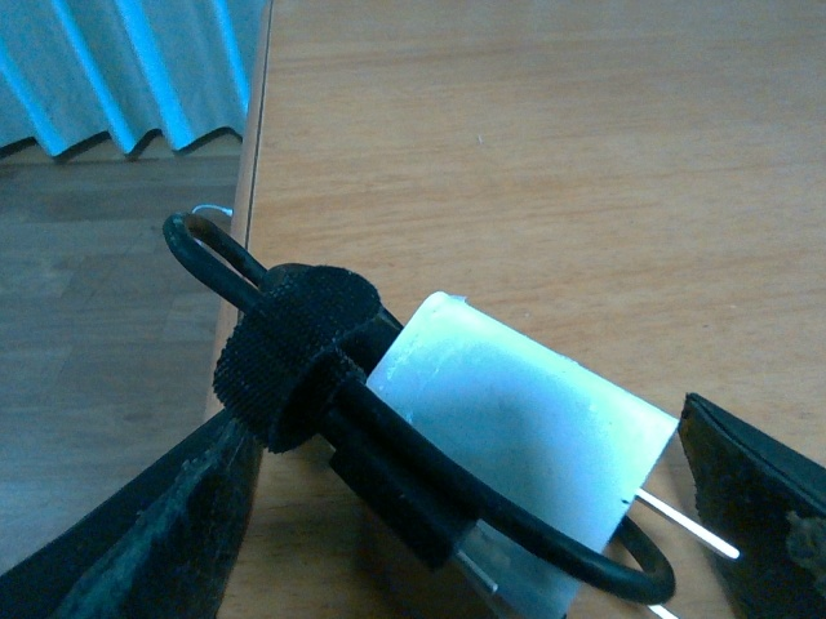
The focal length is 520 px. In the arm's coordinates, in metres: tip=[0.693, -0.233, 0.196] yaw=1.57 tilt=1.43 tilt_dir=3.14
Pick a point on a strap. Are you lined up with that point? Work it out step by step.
Strap: at (289, 355)
Going straight down, the gripper lands at: (457, 425)
Offset right in the picture ≈ -0.026 m
Offset up in the picture ≈ -0.017 m, ignoring height (the point only appears above the landing spot because of the viewpoint)
Picture right, in the arm's axes = (cos(yaw), sin(yaw)) = (cos(1.57), sin(1.57)) = (0.001, 1.000)
Picture up, in the arm's axes = (-sin(yaw), cos(yaw)) = (-1.000, 0.001)
Move = offset right × picture right + offset up × picture up = -0.026 × (0.001, 1.000) + (-0.017) × (-1.000, 0.001) = (0.017, -0.026) m
Target = tip + move = (0.693, -0.233) + (0.017, -0.026) = (0.710, -0.259) m
Distance to move = √(0.017² + (-0.026)²) = 0.031 m
Lined up (within 0.02 m)? 0.031 ≥ 0.02, so no
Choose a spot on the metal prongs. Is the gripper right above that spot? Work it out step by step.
Metal prongs: at (698, 535)
Going straight down, the gripper lands at: (457, 425)
Offset right in the picture ≈ 0.040 m
Offset up in the picture ≈ -0.022 m
Picture right, in the arm's axes = (cos(yaw), sin(yaw)) = (cos(1.57), sin(1.57)) = (0.001, 1.000)
Picture up, in the arm's axes = (-sin(yaw), cos(yaw)) = (-1.000, 0.001)
Move = offset right × picture right + offset up × picture up = 0.040 × (0.001, 1.000) + (-0.022) × (-1.000, 0.001) = (0.022, 0.040) m
Target = tip + move = (0.693, -0.233) + (0.022, 0.040) = (0.715, -0.193) m
Distance to move = √(0.022² + 0.040²) = 0.046 m
Lined up (within 0.02 m)? 0.046 ≥ 0.02, so no
